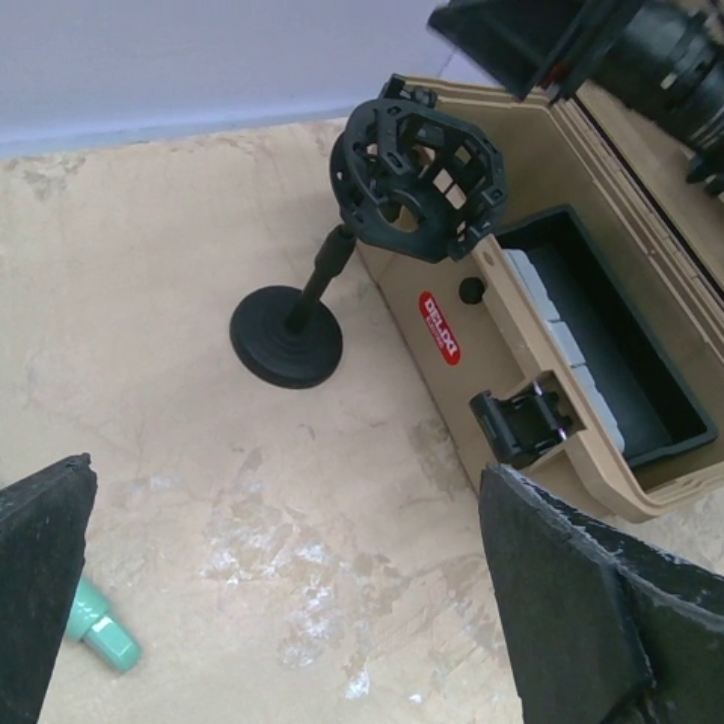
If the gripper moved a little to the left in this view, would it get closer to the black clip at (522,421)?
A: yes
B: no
B
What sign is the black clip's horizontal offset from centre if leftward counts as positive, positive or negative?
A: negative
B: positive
A
